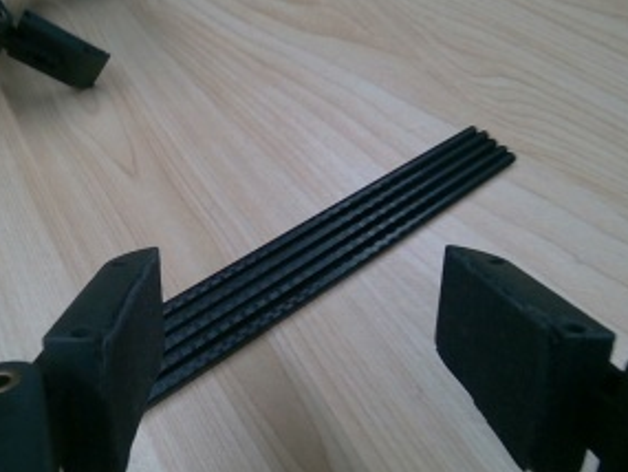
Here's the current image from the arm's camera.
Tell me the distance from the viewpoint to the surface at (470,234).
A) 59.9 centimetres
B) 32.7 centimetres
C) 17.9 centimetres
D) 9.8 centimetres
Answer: C
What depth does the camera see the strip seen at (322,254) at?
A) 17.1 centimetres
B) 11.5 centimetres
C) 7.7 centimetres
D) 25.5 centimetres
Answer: A
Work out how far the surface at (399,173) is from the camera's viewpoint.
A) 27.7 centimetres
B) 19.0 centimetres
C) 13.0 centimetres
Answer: B
